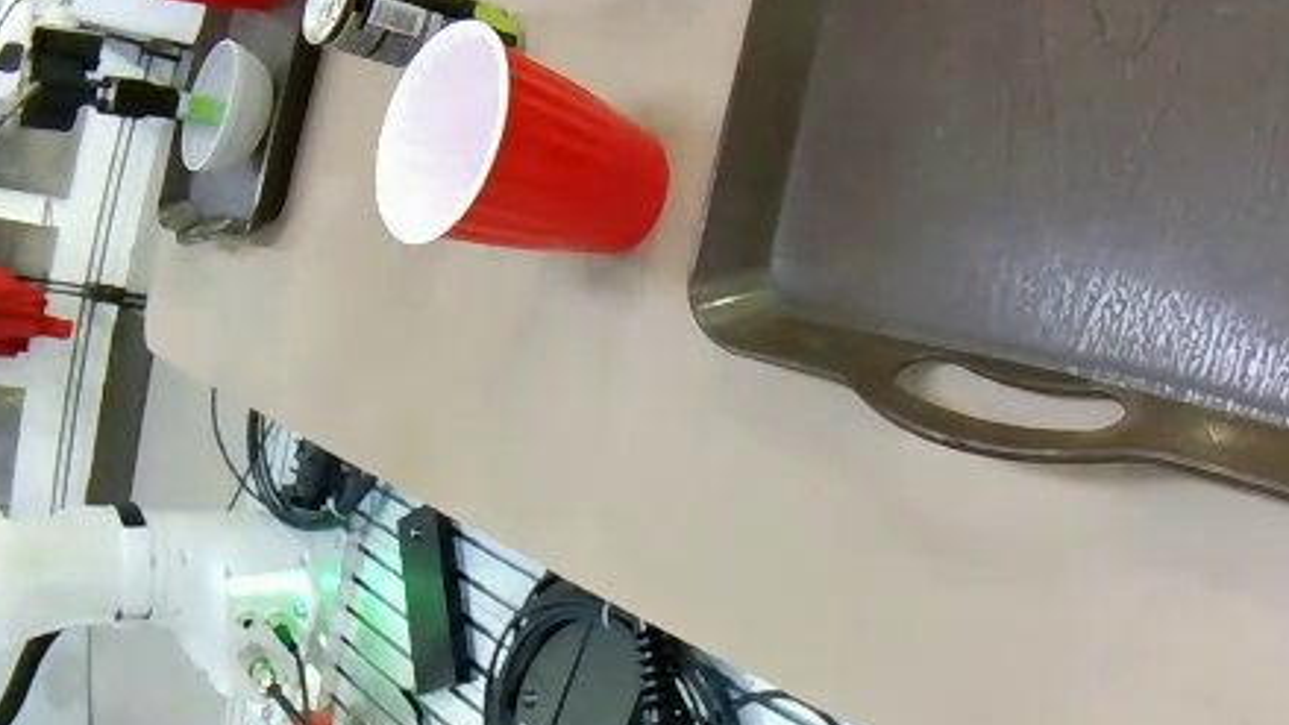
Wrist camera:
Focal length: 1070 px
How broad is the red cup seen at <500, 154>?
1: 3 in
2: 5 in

1: 3 in

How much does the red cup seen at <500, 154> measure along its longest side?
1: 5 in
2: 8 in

1: 5 in

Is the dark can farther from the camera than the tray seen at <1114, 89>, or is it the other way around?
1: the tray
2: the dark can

2: the dark can

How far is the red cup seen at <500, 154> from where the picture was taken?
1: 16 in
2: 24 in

1: 16 in

